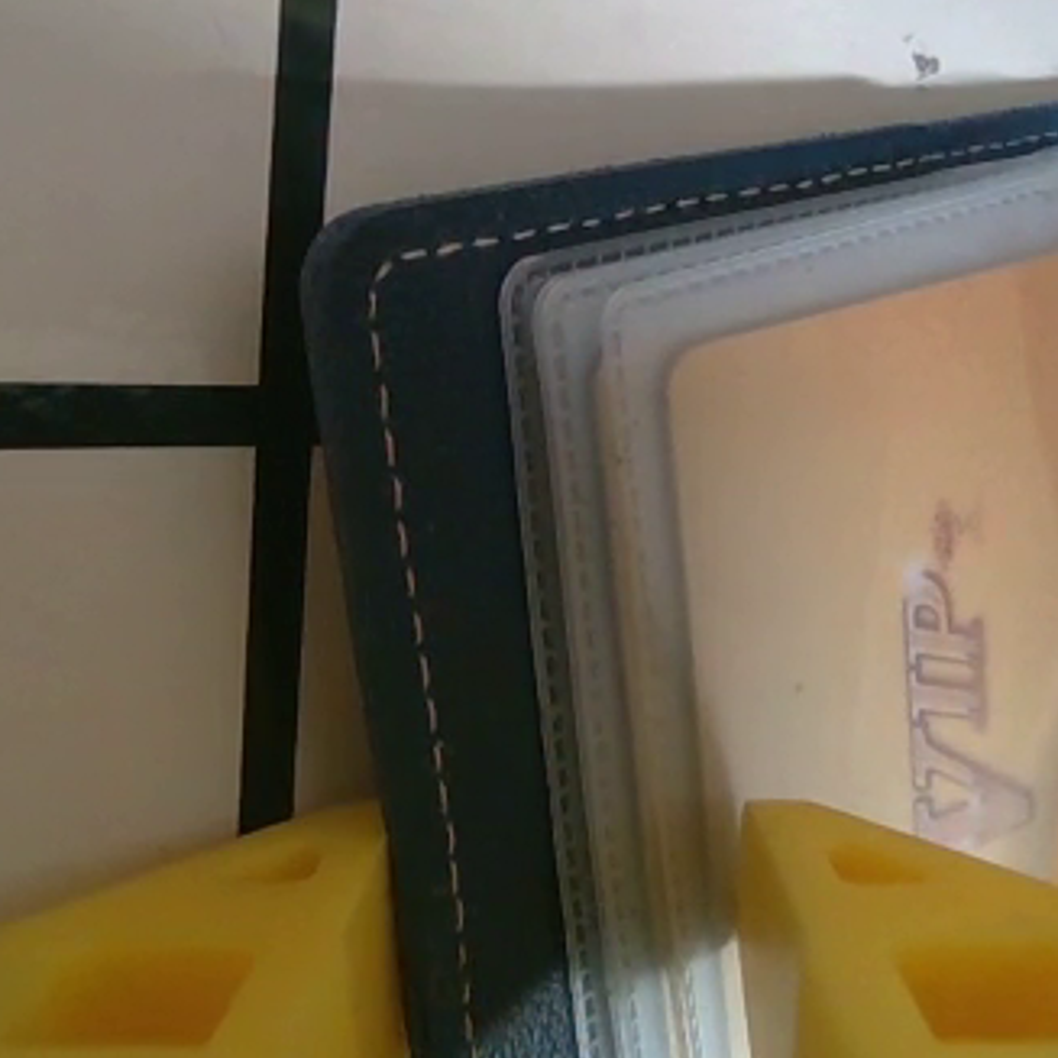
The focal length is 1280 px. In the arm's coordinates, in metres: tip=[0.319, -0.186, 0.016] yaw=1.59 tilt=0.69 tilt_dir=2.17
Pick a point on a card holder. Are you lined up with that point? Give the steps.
Card holder: pixel (431, 548)
Going straight down, the gripper lands at: (579, 858)
Error right in the image: about -0.014 m
Error up in the image: about 0.025 m
Image right, in the arm's axes = (cos(yaw), sin(yaw)) = (cos(1.59), sin(1.59)) = (-0.019, 1.000)
Image up, in the arm's axes = (-sin(yaw), cos(yaw)) = (-1.000, -0.019)
Move = error right * image right + error up * image up = -0.014 * (-0.019, 1.000) + 0.025 * (-1.000, -0.019) = (-0.025, -0.014) m
Target = tip + move = (0.319, -0.186) + (-0.025, -0.014) = (0.294, -0.200) m
Distance to move = sqrt((-0.025)^2 + (-0.014)^2) = 0.029 m
Lined up (within 0.02 m)? 0.029 >= 0.02, so no
